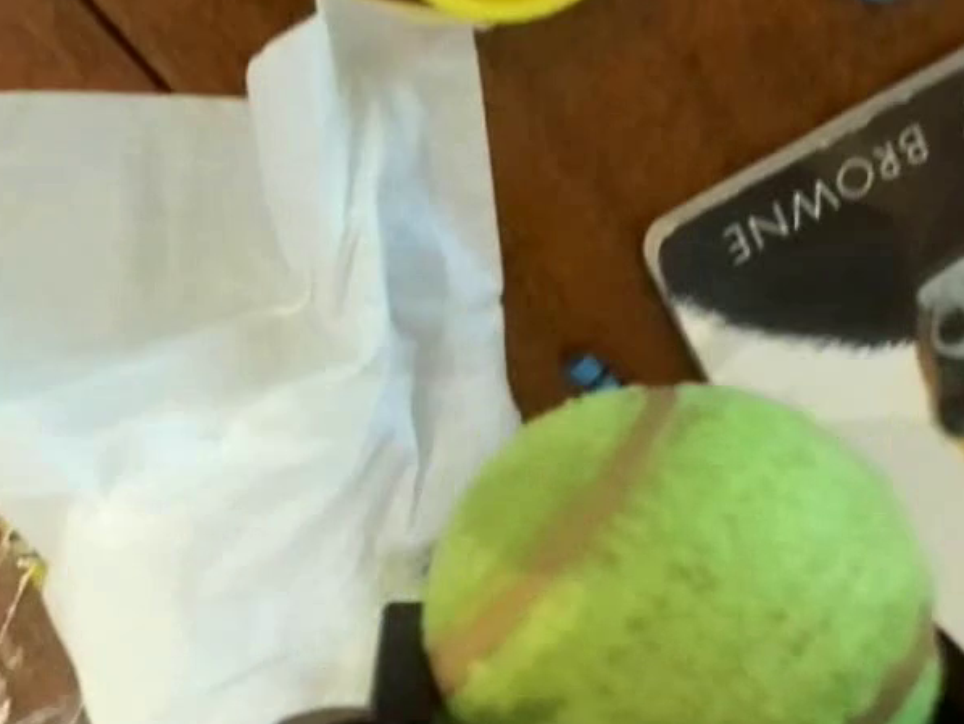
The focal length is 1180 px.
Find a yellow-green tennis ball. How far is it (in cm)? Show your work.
Location: (676, 608)
Opposite edges: (433, 663), (931, 620)
Size in the image = √((931 - 433)² + (663 - 620)²) = 500 px
Physical size ≈ 5.6 cm
Distance = focal length · physical size / size in the image = 1180 · 5.6 / 500 = 13.2 cm
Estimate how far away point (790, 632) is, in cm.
12.2
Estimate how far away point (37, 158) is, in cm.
27.8
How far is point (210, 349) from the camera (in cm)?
26.4
